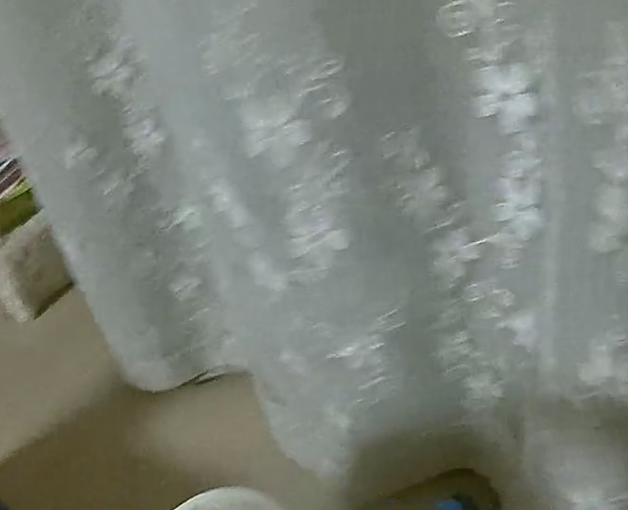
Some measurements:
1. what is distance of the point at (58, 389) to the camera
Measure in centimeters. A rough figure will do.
79 cm
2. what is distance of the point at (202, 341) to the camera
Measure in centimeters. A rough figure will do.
68 cm
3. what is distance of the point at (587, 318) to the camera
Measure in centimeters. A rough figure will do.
23 cm
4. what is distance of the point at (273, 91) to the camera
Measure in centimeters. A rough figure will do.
29 cm
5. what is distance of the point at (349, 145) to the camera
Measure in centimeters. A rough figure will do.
31 cm
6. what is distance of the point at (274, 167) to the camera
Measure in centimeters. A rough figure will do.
32 cm
